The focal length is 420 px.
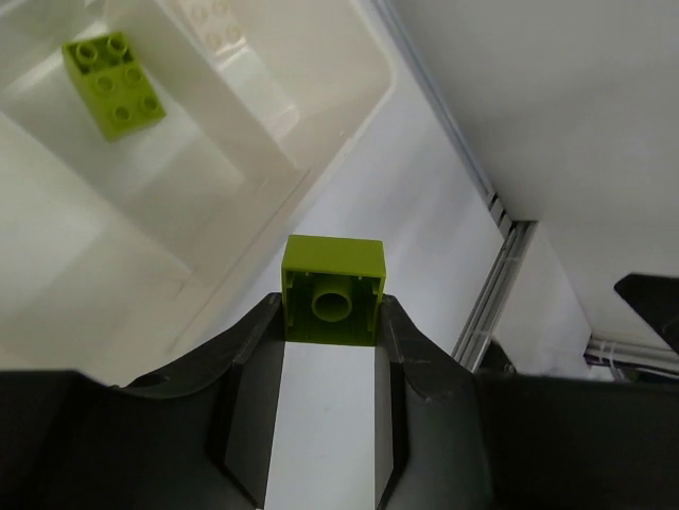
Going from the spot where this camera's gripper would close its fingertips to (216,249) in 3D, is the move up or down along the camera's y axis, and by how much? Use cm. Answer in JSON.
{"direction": "up", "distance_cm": 2.2}

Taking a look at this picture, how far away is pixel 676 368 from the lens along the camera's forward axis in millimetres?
617

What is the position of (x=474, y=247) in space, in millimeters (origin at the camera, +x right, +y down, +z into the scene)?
(159, -14, 490)

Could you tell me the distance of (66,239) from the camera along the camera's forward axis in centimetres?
22.4

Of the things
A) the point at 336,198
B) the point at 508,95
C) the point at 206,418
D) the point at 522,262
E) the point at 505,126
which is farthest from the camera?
the point at 522,262

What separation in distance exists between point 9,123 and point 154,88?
7.8cm

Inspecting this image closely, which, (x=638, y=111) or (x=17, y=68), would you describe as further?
(x=638, y=111)

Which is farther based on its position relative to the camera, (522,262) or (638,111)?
(522,262)

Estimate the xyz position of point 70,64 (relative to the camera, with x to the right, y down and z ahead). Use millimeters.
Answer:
(-138, -100, 211)

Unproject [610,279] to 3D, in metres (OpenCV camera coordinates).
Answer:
(0.385, 0.030, 0.587)

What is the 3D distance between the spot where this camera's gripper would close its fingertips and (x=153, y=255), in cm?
15.0

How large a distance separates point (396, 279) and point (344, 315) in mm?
271

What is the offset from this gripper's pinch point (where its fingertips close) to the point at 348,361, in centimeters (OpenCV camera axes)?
(1.4, 7.3, 21.3)

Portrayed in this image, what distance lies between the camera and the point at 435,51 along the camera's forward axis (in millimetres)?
442

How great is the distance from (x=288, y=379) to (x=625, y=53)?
39.9 cm

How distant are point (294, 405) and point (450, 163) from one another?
29.7cm

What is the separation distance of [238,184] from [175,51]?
92 millimetres

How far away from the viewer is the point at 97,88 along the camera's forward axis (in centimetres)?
21.1

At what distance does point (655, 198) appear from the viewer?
1.482ft

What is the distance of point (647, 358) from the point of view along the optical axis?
0.647m

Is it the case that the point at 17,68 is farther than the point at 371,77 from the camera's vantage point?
No

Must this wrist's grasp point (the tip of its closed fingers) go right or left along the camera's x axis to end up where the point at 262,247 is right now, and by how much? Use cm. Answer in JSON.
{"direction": "left", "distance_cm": 3.2}

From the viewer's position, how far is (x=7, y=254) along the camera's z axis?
8.20 inches

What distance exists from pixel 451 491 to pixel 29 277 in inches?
9.54

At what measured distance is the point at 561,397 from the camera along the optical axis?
0.107 ft

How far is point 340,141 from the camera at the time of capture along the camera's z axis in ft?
0.799

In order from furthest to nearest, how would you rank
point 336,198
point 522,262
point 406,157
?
1. point 522,262
2. point 406,157
3. point 336,198
